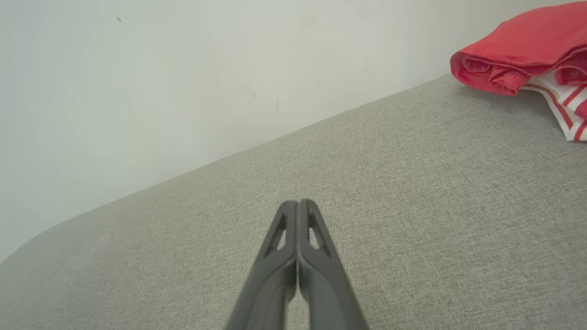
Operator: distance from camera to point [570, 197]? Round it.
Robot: 18 cm
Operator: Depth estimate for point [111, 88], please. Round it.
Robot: 64 cm
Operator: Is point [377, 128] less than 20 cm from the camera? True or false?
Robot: false
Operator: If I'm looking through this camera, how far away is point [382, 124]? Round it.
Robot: 36 cm
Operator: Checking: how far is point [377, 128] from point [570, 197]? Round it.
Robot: 20 cm
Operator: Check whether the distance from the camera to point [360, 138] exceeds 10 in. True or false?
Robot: true
